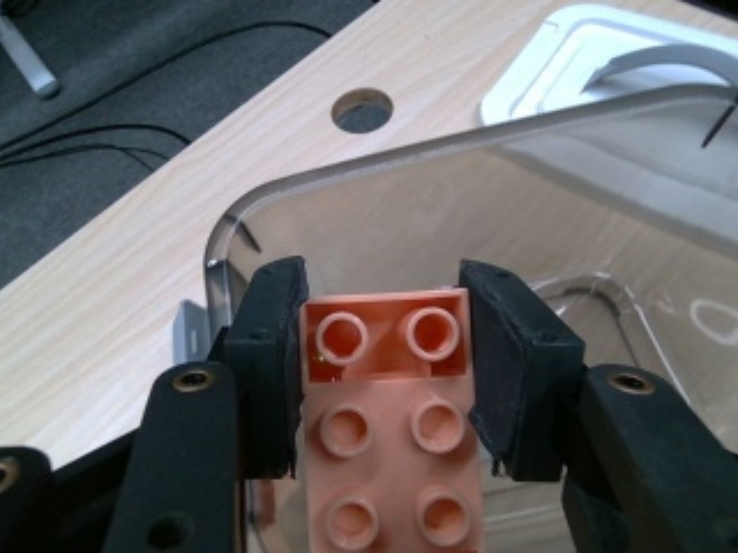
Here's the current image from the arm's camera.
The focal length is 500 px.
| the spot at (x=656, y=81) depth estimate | 14 in |
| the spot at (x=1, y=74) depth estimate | 57 in |
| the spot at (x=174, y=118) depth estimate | 51 in |
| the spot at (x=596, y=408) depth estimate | 3 in |
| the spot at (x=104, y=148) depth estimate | 50 in |
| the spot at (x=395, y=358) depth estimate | 4 in |
